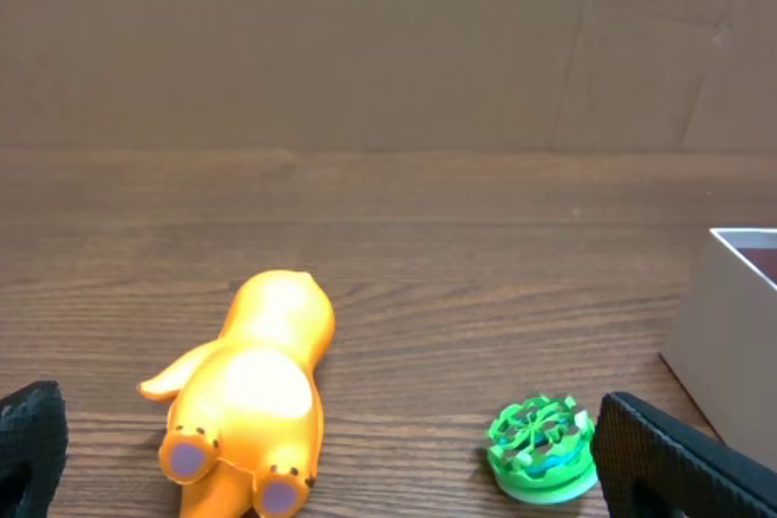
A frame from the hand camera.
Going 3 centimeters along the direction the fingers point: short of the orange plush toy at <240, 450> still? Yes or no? yes
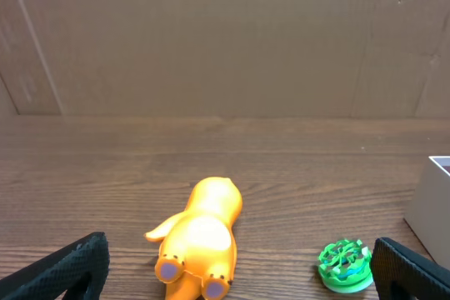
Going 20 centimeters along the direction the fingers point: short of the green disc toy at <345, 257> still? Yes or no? no
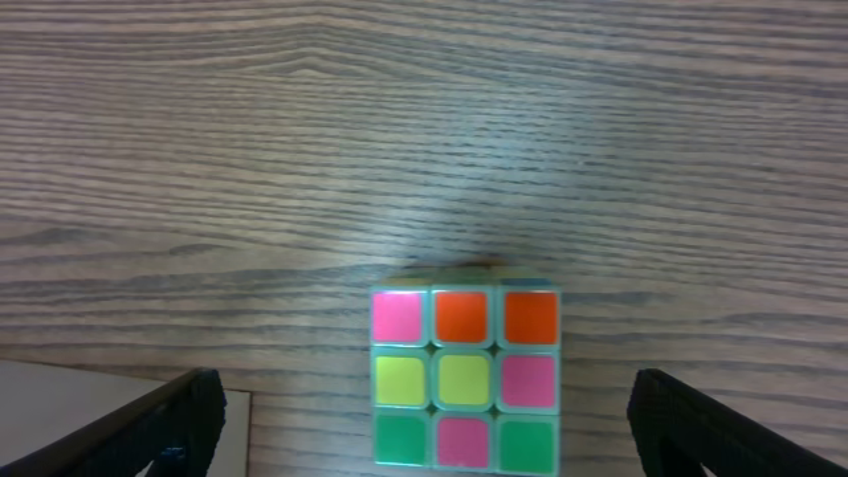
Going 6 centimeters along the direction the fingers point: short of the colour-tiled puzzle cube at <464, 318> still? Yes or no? no
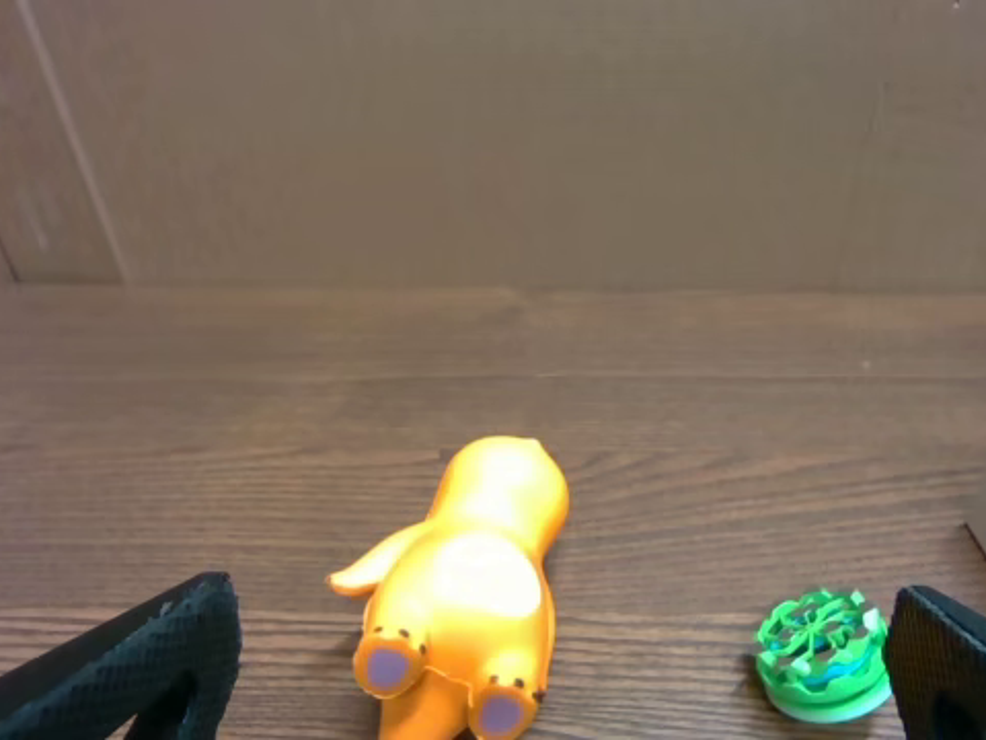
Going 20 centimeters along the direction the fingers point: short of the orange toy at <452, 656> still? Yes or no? no
